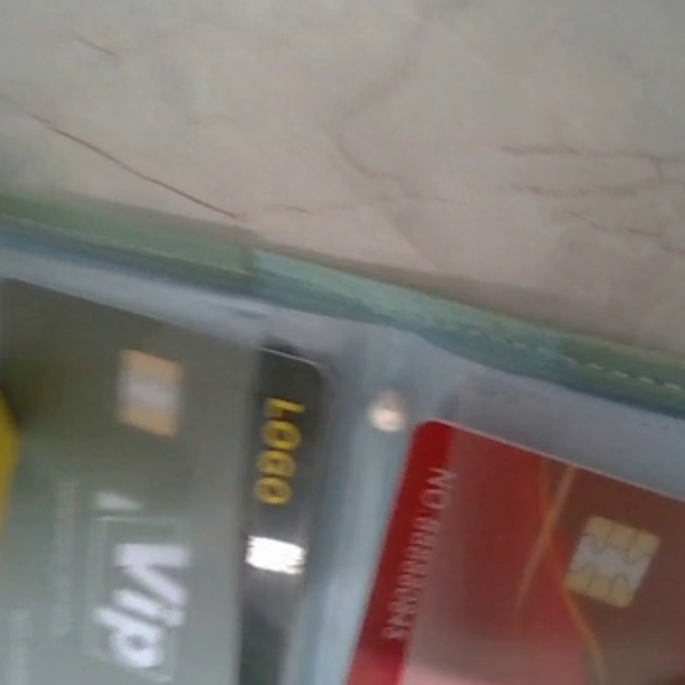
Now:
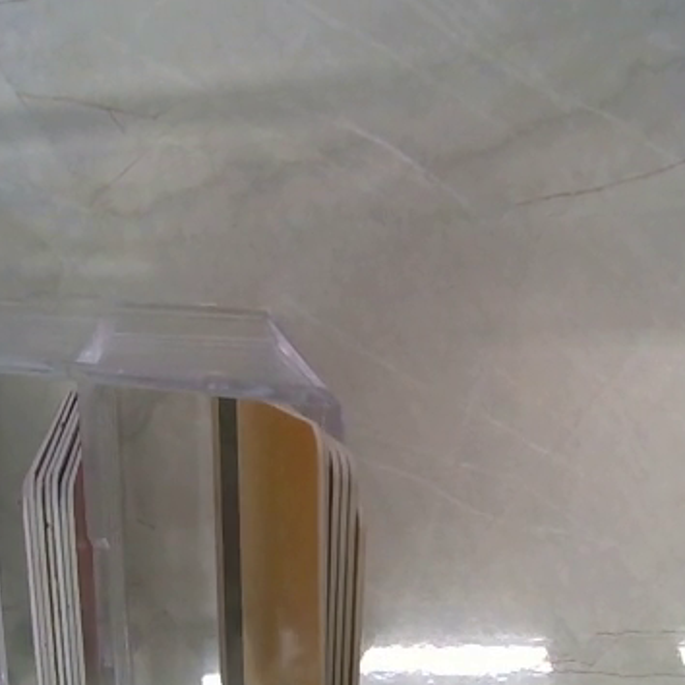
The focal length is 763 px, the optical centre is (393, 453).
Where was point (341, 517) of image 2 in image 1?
moved
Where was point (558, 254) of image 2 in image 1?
out of view
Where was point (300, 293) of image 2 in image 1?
out of view
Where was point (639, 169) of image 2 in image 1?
out of view
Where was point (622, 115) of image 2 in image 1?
out of view
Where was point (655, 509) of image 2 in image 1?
out of view
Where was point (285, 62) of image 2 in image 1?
out of view
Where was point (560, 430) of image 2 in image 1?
out of view
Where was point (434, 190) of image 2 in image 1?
out of view
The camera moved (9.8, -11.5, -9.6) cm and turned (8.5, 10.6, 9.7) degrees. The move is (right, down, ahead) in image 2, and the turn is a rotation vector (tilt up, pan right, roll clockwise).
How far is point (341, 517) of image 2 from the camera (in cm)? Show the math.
Match in image 1: it moved, so can't triangulate
Depth ≈ 9.0 cm
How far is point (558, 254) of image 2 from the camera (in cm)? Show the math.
Match in image 1: out of view, so can't triangulate
Depth ≈ 14.3 cm
